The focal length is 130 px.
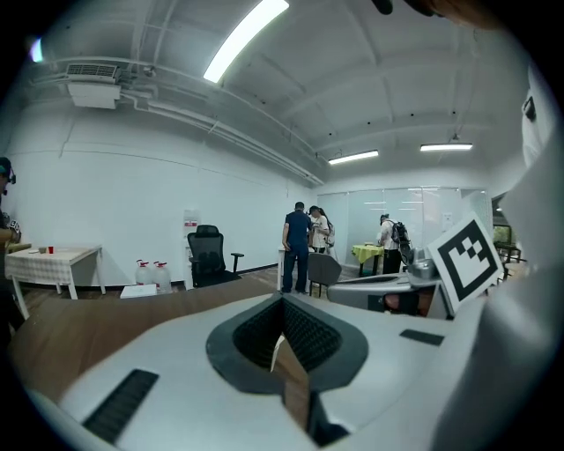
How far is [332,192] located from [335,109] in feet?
8.61

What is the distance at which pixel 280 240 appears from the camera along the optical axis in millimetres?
3952

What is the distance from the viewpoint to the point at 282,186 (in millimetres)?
3989

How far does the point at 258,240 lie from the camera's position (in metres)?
3.37

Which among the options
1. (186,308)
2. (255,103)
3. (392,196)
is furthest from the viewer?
(392,196)

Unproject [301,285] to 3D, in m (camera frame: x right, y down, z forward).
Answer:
(0.333, 1.017, 2.142)

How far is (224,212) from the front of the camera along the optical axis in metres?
2.71

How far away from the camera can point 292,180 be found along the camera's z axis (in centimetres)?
432.6

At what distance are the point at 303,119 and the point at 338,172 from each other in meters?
2.22

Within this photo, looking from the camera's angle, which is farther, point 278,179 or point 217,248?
point 278,179

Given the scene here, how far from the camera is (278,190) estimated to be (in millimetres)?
3856

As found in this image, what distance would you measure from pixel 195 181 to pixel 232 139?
3.681 feet

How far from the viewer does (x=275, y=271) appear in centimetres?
334.9

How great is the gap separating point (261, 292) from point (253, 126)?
12.083 feet

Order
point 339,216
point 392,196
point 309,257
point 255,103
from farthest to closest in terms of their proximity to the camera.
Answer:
1. point 339,216
2. point 392,196
3. point 255,103
4. point 309,257

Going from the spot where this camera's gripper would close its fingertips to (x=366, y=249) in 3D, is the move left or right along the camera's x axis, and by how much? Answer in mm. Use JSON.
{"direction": "right", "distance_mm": 1914}

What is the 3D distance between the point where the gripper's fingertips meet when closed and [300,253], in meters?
1.99

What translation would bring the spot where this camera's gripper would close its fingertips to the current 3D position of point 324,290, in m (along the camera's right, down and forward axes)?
(0.815, 1.190, 2.261)

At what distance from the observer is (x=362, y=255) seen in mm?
2778

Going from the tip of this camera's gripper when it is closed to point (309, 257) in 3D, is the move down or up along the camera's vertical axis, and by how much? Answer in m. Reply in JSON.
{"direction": "down", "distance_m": 0.374}

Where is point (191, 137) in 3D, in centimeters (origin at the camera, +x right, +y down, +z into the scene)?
(-183.2, -179.5, 209.3)

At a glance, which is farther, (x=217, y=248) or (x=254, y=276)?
(x=254, y=276)

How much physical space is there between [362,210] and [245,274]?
3820 mm

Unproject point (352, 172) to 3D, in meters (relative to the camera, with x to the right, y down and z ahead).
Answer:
(2.378, -1.825, 3.996)

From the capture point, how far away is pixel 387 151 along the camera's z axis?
321.8 centimetres

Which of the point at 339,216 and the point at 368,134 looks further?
the point at 339,216

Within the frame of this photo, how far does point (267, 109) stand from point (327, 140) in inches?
76.22
